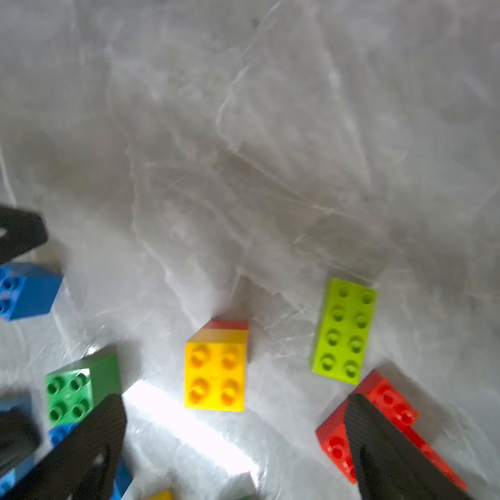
The gap between the jaw tips and the green square brick at column 79, row 386 is about 144 mm.
To center on the blue square brick at column 18, row 288, the arm must translate left.
For the fingers to line up with the long lime-green studded plastic brick at column 348, row 308, the hand should shift 80 mm right.
